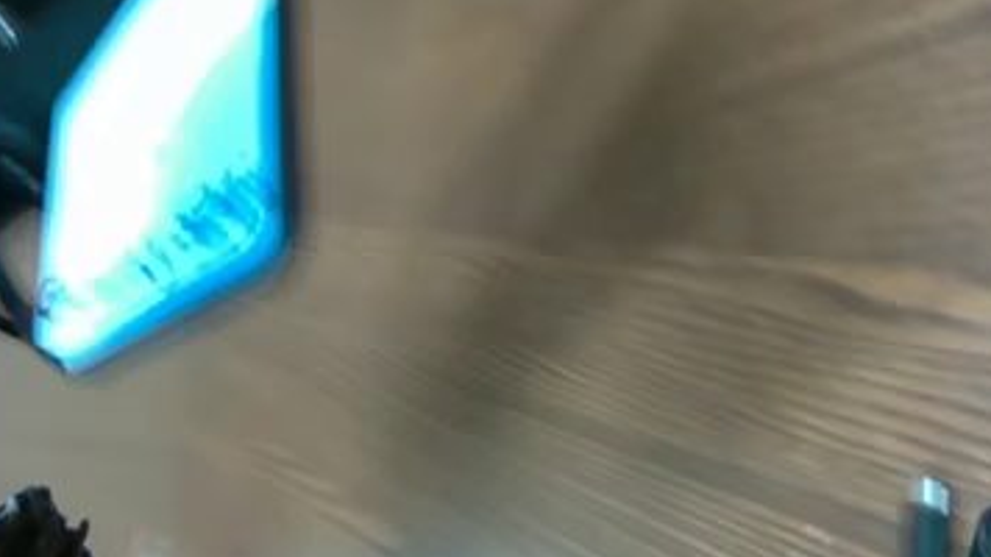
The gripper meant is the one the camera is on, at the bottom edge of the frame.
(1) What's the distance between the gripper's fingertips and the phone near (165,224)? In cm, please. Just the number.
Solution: 10.4
